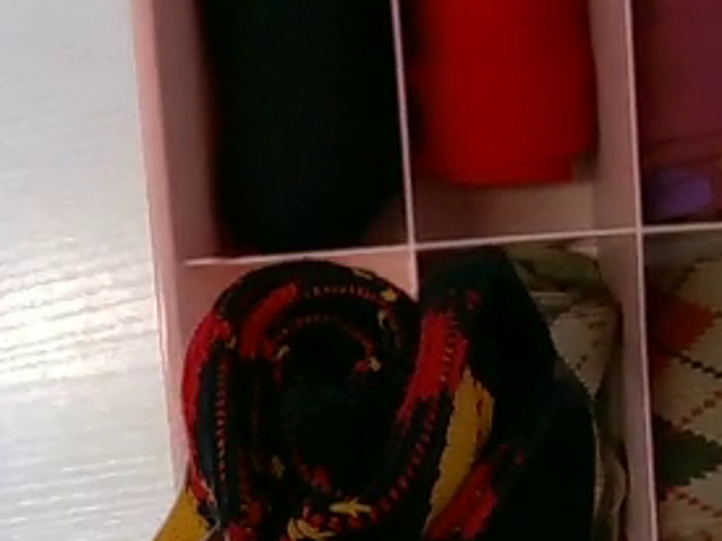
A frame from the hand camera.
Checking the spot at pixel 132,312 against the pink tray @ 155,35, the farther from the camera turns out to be the spot at pixel 132,312.
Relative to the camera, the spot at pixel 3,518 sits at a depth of three hundred forty-four millimetres.
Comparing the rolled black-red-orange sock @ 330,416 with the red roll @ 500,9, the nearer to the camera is the rolled black-red-orange sock.
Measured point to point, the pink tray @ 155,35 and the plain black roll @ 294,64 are forty-six millimetres apart.
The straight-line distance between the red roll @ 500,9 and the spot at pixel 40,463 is two hundred seven millimetres.
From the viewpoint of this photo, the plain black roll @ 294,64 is two hundred ninety-four millimetres away.
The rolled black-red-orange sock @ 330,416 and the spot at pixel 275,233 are one hundred seventy-two millimetres apart.
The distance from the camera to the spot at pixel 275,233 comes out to two hundred ninety millimetres.
